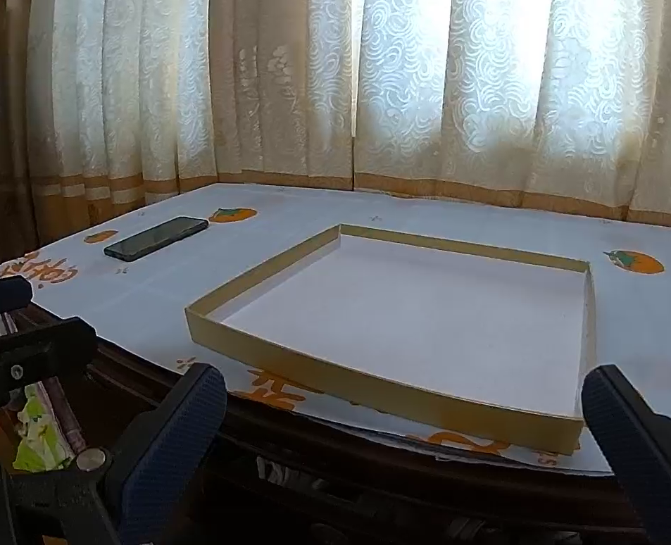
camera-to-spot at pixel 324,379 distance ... 11 inches.
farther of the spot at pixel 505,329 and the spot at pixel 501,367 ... The spot at pixel 505,329.
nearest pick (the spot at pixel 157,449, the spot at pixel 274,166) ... The spot at pixel 157,449.
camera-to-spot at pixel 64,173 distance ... 45 inches.
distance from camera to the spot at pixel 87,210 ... 45 inches.
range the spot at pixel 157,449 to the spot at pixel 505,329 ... 13 inches.
